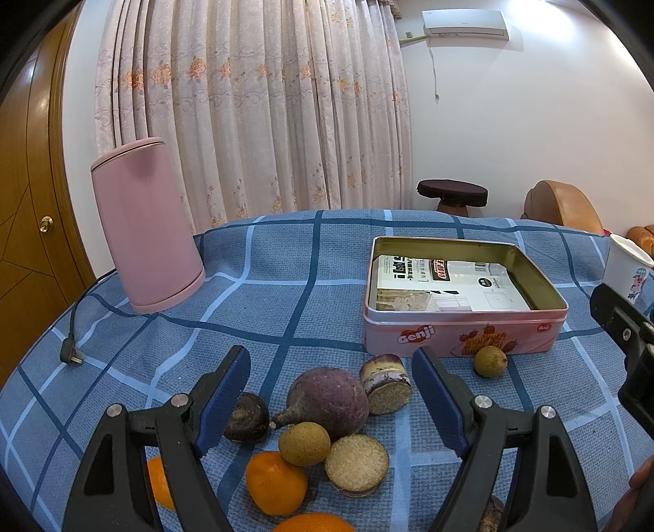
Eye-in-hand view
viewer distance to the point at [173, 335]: 9 in
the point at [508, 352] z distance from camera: 7 in
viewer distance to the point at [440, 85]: 67 in
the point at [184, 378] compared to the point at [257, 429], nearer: the point at [257, 429]
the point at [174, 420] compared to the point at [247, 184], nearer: the point at [174, 420]
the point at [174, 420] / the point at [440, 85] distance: 109 in
